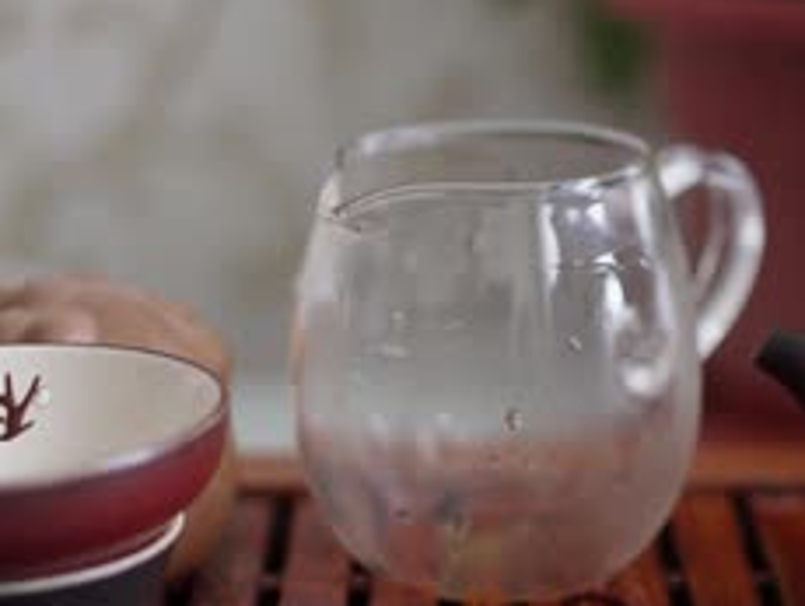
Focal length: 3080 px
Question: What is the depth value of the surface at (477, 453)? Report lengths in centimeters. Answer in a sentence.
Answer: In camera coordinates, the surface at (477, 453) has a depth of 70.2 centimeters.

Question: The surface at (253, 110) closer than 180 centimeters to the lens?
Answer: Yes

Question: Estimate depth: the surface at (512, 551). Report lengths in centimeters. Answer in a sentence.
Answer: The distance from the camera to the surface at (512, 551) is 71.3 centimeters.

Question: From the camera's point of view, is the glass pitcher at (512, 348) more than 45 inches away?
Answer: No

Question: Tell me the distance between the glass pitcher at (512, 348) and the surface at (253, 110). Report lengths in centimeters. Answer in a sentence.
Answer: The distance of the glass pitcher at (512, 348) from the surface at (253, 110) is about 41.4 centimeters.

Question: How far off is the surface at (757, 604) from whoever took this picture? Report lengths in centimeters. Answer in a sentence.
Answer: The range from the camera to the surface at (757, 604) is 72.9 centimeters.

